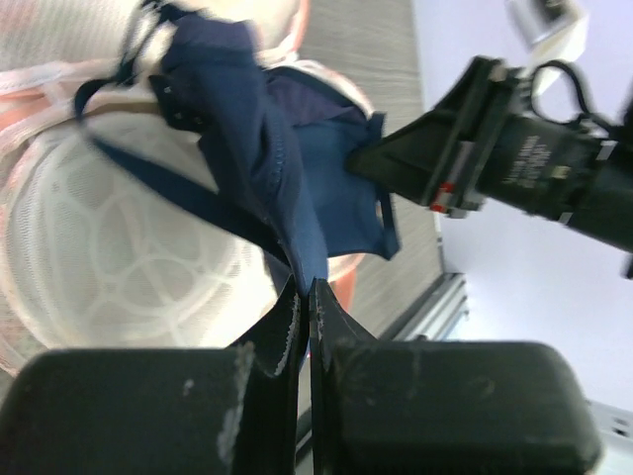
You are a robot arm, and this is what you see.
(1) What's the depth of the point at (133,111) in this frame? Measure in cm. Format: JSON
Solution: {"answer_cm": 20.6}
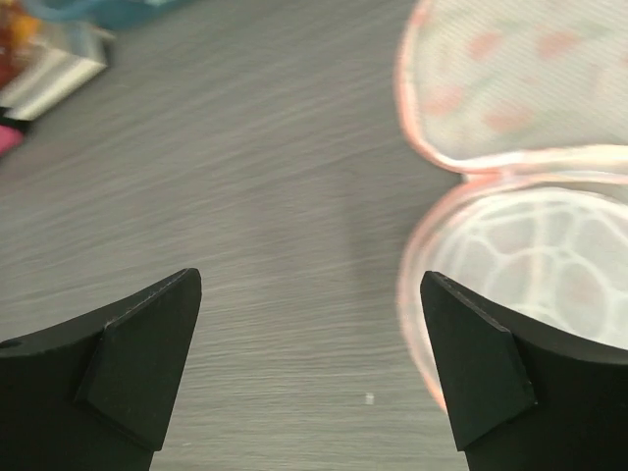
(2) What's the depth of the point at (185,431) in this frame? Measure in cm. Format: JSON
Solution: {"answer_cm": 35.7}
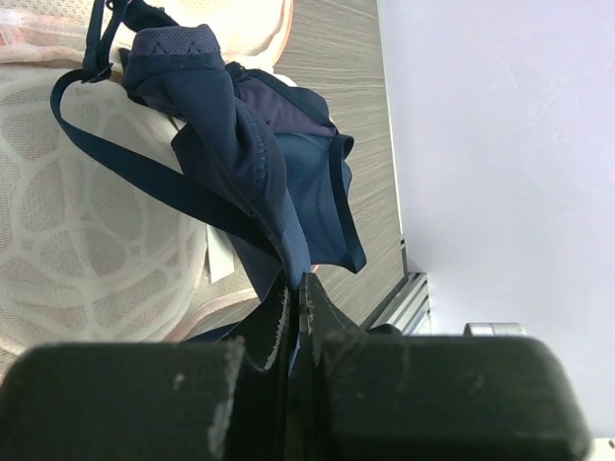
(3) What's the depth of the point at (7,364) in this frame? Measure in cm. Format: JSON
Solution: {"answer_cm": 18.0}
